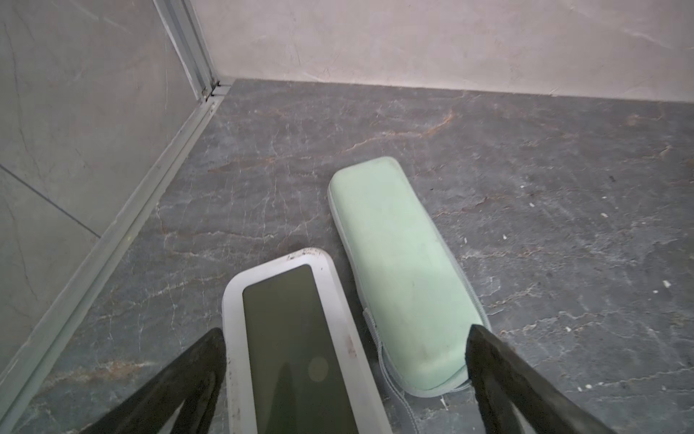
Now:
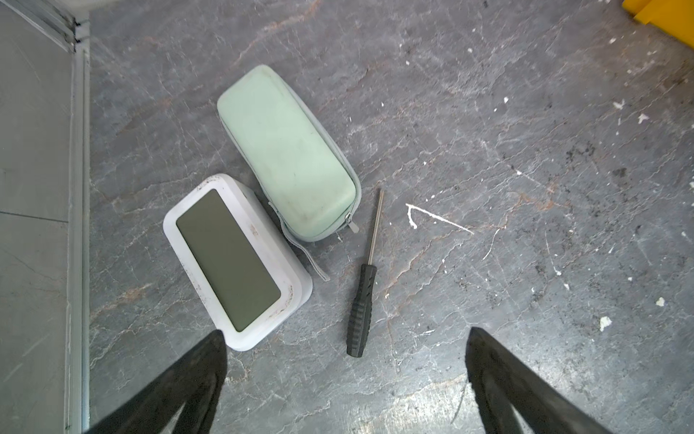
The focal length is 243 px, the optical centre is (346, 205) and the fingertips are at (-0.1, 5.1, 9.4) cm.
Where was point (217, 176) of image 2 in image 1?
[317, 250]
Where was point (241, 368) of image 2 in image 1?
out of view
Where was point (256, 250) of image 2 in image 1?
[346, 383]
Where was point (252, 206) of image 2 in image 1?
[349, 308]
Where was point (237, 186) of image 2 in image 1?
[336, 273]
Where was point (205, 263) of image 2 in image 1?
[259, 371]
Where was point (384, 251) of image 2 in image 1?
out of view
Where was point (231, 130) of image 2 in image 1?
[340, 206]
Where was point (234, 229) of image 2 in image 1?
[319, 334]
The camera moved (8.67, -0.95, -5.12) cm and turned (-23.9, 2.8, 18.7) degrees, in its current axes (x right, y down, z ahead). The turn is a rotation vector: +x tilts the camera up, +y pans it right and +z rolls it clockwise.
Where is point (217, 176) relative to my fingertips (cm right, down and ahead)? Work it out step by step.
Same point in image 1: (317, 250)
Lens distortion: small
With the camera's turn undone = (317, 250) rotated by (23.9, -2.8, -18.7) degrees = (304, 158)
Disparity in x = 304 - 217 = 87 px
Pixels from centre = 304 - 346 = -42 px
Depth = (focal length * move right - pixels from centre * move ahead) / disparity = (243 * 8.67 - (-42) * (-5.12)) / 87 = (2106.81 - 215.04) / 87 = 1891.77 / 87 = 21.7 cm
Right of the camera: about -11.6 cm
Down from the camera: about -2.5 cm
From the fingertips = (right, down, depth) - fingertips = (-11.6, -2.5, 21.7) - (-0.1, 5.1, 9.4) = (-11.5, -7.6, 12.3) cm
If I closed now, would that point be between the fingertips? no
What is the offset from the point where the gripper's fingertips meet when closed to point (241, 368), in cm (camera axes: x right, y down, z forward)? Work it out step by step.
Same point in image 1: out of view, so can't triangulate
Estimated depth: about 22.8 cm
Right of the camera: about -9.9 cm
Down from the camera: about 14.3 cm
From the fingertips = (right, down, depth) - fingertips = (-9.9, 14.3, 22.8) - (-0.1, 5.1, 9.4) = (-9.8, 9.2, 13.4) cm
If I closed now, would that point be between the fingertips? no
